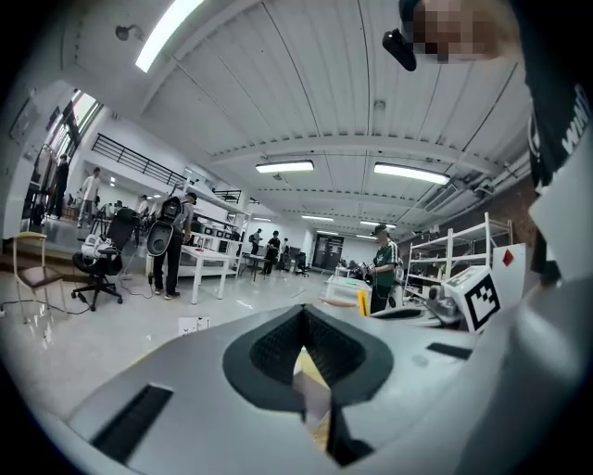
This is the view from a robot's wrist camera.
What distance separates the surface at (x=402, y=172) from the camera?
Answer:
5.7 feet
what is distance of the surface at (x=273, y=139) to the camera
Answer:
7.3 feet
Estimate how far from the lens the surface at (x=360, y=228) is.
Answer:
15.3 feet
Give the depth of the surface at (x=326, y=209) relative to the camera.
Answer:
15.9 feet
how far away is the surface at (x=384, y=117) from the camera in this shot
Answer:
4.4 feet
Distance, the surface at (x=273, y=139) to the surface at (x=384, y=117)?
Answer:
6.0 feet
